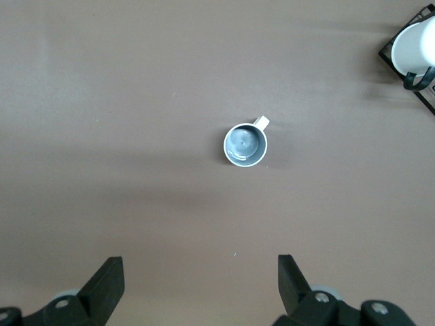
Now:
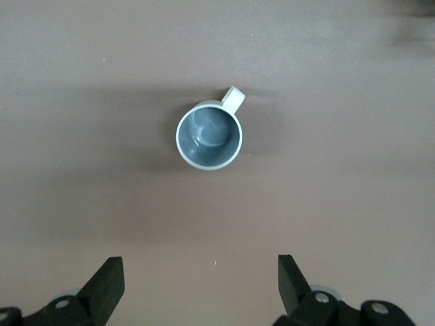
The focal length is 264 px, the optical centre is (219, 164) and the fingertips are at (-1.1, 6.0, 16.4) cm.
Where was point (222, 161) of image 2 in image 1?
[252, 161]
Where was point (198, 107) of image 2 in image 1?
[239, 125]
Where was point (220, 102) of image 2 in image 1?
[253, 123]
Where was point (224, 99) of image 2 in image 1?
[256, 121]
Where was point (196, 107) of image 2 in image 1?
[237, 125]
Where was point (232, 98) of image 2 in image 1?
[262, 121]
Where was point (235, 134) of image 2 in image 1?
[261, 145]
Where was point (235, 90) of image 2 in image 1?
[263, 117]
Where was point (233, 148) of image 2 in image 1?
[259, 154]
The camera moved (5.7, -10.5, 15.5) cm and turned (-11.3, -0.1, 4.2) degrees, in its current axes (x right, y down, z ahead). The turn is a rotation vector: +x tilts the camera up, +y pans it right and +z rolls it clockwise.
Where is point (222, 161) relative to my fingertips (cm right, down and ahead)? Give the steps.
In image 1: (252, 161)
Lens distortion: small
Corrected for the turn = (252, 161) rotated by (11.3, 0.1, -4.2) degrees = (251, 106)
Shift in y = 106 - 161 = -55 px
Pixels from centre = 106 - 164 = -58 px
Depth = (focal length * move down - pixels from centre * move ahead) / shift = (264 * (-10.5) - (-58) * 15.5) / (-55) = (-2772 - (-899)) / (-55) = -1873 / (-55) = 34.1 cm
Right of the camera = (x - centre x) * depth / focal length = (222 - 219) * 34.1 / 264 = 0.4 cm
Down from the camera = (y - centre y) * depth / focal length = (161 - 164) * 34.1 / 264 = -0.4 cm
From the fingertips = (right, down, depth) - fingertips = (0.4, -0.4, 34.1) - (-1.1, 6.0, 16.4) = (1.5, -6.4, 17.7) cm
If I closed now, would that point be between the fingertips? no
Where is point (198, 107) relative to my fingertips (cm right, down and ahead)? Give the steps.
In image 1: (239, 125)
Lens distortion: small
Corrected for the turn = (239, 125) rotated by (11.3, 0.1, -4.2) degrees = (235, 68)
Shift in y = 68 - 107 = -39 px
Pixels from centre = 68 - 164 = -96 px
Depth = (focal length * move down - pixels from centre * move ahead) / shift = (264 * (-10.5) - (-96) * 15.5) / (-39) = (-2772 - (-1488)) / (-39) = -1284 / (-39) = 32.9 cm
Right of the camera = (x - centre x) * depth / focal length = (198 - 219) * 32.9 / 264 = -2.6 cm
Down from the camera = (y - centre y) * depth / focal length = (107 - 164) * 32.9 / 264 = -7.1 cm
From the fingertips = (right, down, depth) - fingertips = (-2.6, -7.1, 32.9) - (-1.1, 6.0, 16.4) = (-1.5, -13.1, 16.5) cm
If I closed now, would that point be between the fingertips? no
